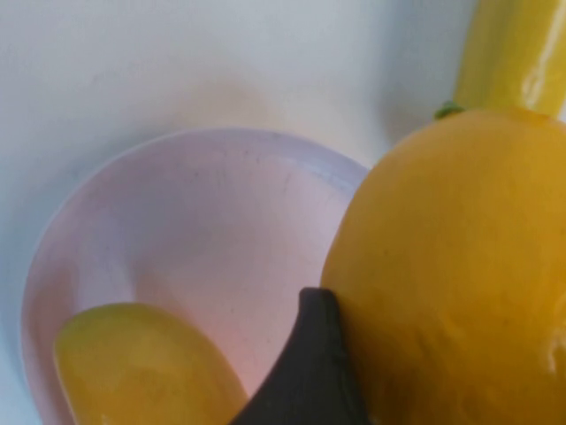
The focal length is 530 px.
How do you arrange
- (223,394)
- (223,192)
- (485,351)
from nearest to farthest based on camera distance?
1. (485,351)
2. (223,394)
3. (223,192)

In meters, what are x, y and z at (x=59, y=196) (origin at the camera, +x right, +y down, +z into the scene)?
(-0.099, -0.011, 0.243)

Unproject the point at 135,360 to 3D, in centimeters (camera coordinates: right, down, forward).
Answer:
(-5.2, 5.1, 19.6)

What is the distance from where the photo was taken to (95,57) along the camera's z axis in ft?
0.763

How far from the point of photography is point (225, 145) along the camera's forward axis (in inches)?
8.74

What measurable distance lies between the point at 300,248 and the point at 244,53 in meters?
0.085

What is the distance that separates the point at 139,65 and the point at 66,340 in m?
0.117

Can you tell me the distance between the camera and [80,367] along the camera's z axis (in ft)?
0.650

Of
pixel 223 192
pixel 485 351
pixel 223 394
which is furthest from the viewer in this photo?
pixel 223 192

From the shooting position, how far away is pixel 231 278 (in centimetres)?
23.8

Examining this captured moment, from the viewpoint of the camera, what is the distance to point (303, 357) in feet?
0.269

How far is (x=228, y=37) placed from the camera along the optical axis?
8.80 inches

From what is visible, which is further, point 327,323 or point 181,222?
point 181,222

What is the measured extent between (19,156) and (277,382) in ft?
0.702

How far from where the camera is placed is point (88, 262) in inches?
9.51

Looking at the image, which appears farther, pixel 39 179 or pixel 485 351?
pixel 39 179

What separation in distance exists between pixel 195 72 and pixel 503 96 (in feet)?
0.403

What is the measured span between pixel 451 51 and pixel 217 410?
6.46 inches

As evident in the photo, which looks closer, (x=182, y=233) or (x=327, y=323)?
(x=327, y=323)

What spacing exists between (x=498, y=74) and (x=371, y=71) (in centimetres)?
5.5

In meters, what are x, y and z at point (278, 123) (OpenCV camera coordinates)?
(-0.001, -0.041, 0.225)

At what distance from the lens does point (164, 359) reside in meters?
0.198

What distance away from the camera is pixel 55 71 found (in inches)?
9.29
